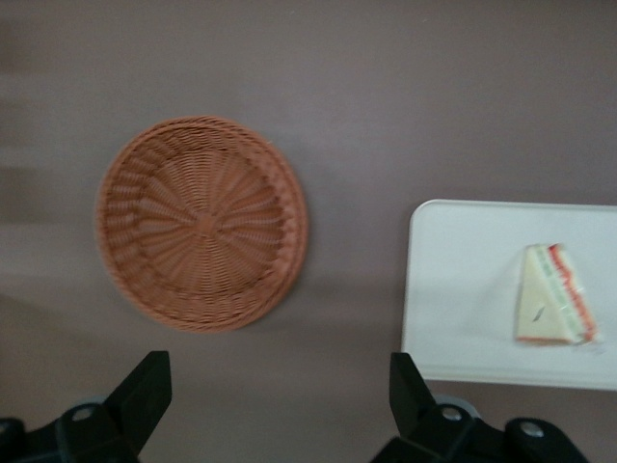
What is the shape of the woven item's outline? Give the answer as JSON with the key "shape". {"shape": "round"}
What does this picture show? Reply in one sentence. A round woven basket and a white tray holding a wedge-shaped sandwich sit on a plain grey-brown surface, with black gripper parts at the bottom edge.
What distance is there between the tray at (463, 289) and the sandwich at (552, 297)? Answer in a sentence. The straight-line distance between the tray at (463, 289) and the sandwich at (552, 297) is 12.8 cm.
Report the depth value at the basket at (201, 222). Tell me briefly. The scene depth at the basket at (201, 222) is 54.5 cm.
Where along the depth axis is the sandwich at (552, 297), counting from the camera? Answer in a sentence. Measured from the camera, the sandwich at (552, 297) is 53.7 cm away.
Work out how far the surface at (523, 18) is from the camera's viewpoint. Answer in a sentence. From the viewpoint of this photo, the surface at (523, 18) is 50.8 cm away.
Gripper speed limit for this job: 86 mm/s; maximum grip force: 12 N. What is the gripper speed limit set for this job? 86 mm/s
